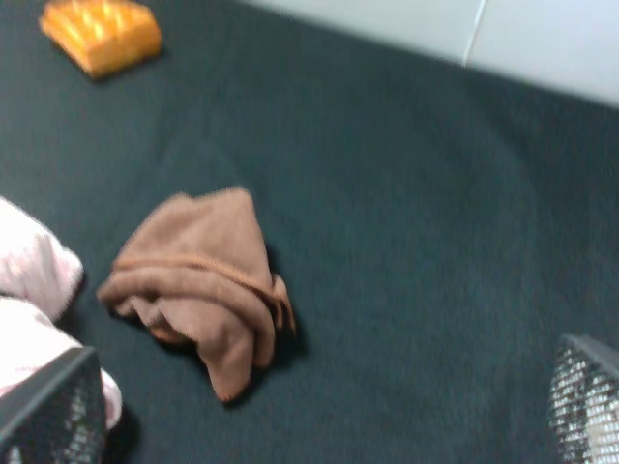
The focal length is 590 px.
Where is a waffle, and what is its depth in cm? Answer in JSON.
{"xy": [99, 35], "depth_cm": 56.0}
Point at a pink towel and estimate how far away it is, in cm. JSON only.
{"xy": [29, 290], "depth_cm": 37.1}
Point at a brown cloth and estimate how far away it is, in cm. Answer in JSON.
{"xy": [197, 275], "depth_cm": 38.0}
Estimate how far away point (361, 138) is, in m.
0.546
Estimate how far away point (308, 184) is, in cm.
50.5
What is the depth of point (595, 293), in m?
0.460
